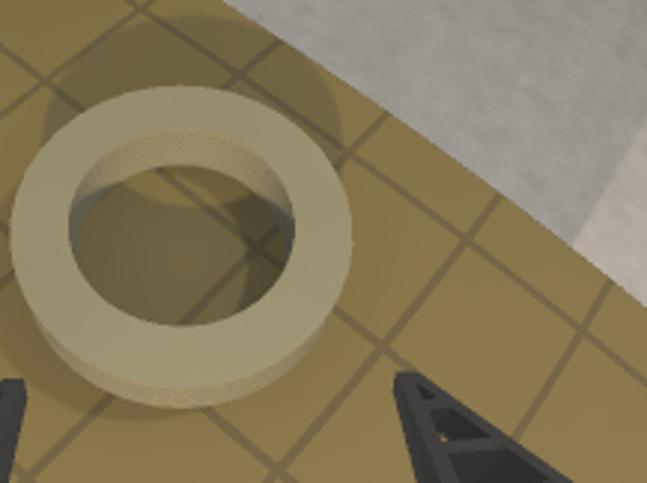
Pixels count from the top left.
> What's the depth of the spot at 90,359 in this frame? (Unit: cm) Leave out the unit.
22.3
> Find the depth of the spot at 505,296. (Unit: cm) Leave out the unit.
28.7
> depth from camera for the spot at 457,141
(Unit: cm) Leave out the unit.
149.1
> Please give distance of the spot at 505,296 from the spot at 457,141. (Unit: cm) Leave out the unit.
123.9
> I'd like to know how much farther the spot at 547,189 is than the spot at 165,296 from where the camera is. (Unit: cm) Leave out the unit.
121.3
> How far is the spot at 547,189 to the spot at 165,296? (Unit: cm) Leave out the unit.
131.6
